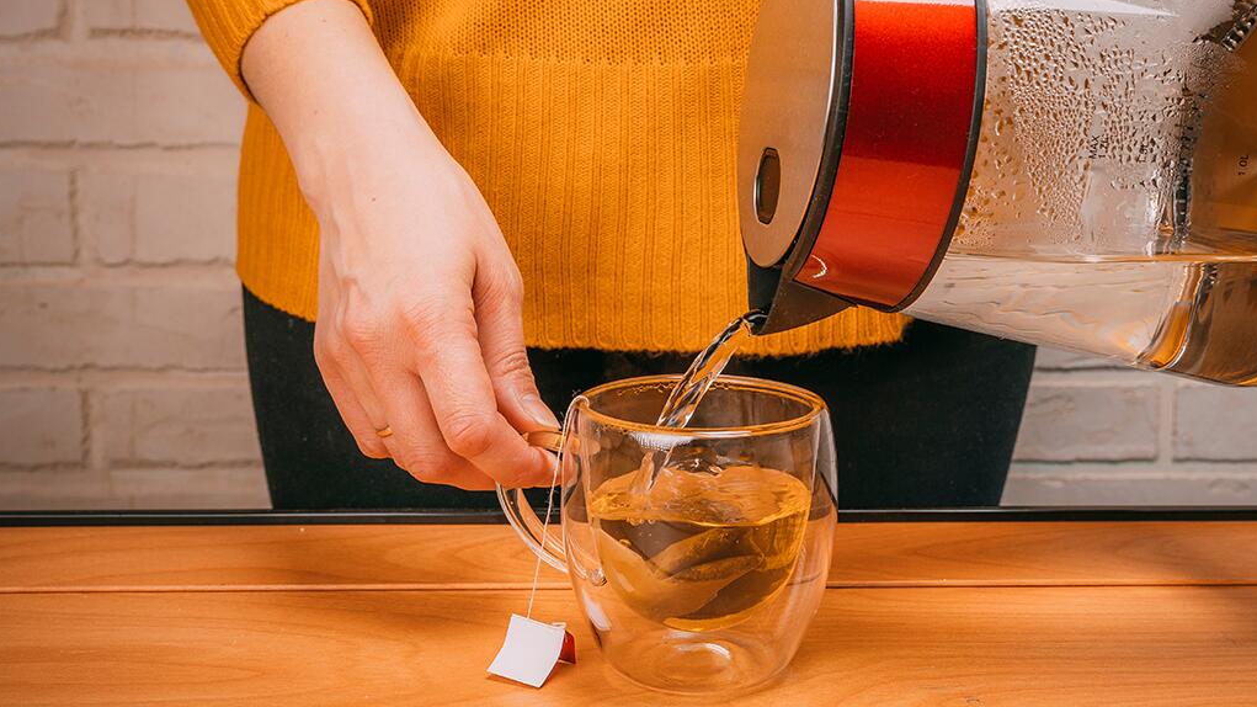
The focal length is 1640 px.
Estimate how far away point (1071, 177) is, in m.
0.509
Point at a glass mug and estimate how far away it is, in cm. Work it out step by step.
Position in the image: (691, 527)
Endpoints: (662, 379), (726, 691)
Size in the image = sqrt((726 - 662)**2 + (691 - 379)**2) = 318 px
Actual size ~ 10.1 cm
Distance from the camera = focal length * actual size / size in the image = 1640 * 10.1 / 318 = 52.1 cm
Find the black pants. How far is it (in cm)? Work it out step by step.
Position in the image: (873, 405)
Endpoints: (261, 425), (1017, 413)
Size in the image = sqrt((1017 - 261)**2 + (425 - 413)**2) = 756 px
Actual size ~ 34.4 cm
Distance from the camera = focal length * actual size / size in the image = 1640 * 34.4 / 756 = 74.6 cm
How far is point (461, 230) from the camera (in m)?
0.545
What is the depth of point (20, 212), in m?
0.957
